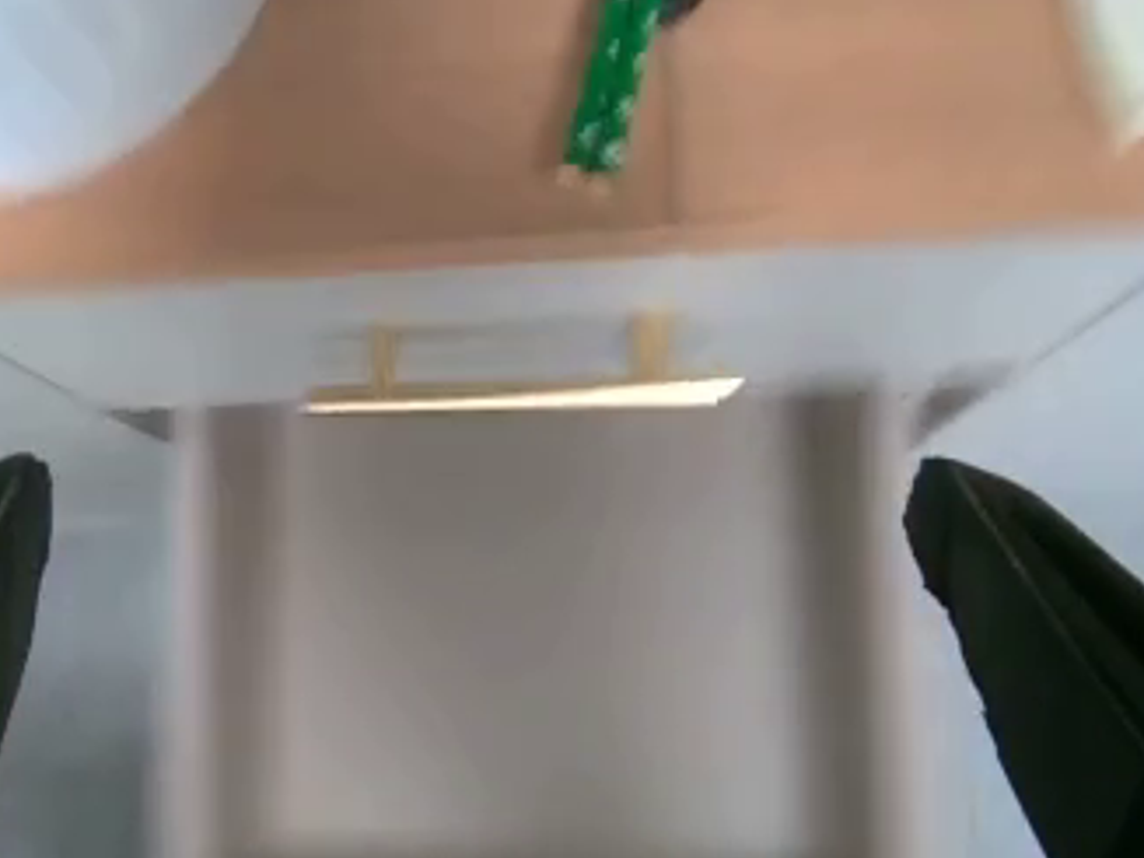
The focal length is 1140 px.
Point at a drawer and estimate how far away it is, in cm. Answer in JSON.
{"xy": [544, 810], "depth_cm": 63.6}
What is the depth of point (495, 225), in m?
0.270
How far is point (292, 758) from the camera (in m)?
0.646
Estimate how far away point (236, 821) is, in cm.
55.6
